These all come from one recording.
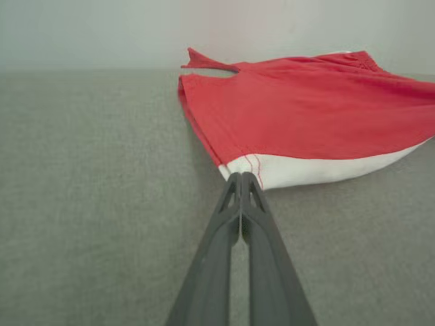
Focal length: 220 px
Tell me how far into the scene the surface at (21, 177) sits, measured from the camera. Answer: 5.4in.
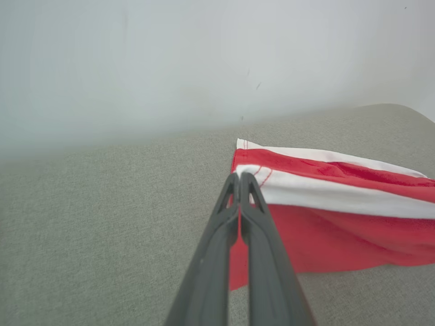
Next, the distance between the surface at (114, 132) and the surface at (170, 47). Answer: 8.2in.
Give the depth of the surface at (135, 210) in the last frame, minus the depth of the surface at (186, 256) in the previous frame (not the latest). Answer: 5.4in.
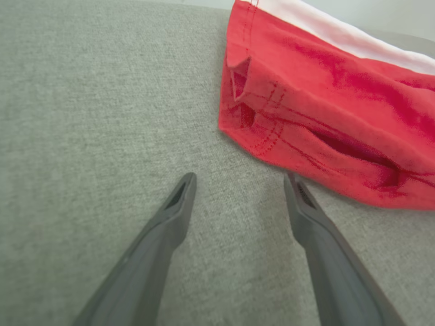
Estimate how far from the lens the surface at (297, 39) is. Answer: 5.8in.
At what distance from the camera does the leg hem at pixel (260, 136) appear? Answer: 4.2in.
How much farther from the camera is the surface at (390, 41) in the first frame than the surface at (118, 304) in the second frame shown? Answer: 10.9in.
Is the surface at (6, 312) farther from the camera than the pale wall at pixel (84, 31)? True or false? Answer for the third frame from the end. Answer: False.
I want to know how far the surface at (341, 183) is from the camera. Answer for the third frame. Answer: 4.1in.
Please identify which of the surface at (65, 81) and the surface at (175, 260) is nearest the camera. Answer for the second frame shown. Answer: The surface at (175, 260).
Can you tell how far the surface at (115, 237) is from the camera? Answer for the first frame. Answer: 4.8in.
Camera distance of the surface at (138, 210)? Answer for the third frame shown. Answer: 3.4in.
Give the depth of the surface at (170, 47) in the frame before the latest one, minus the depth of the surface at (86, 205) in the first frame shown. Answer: 10.4in.
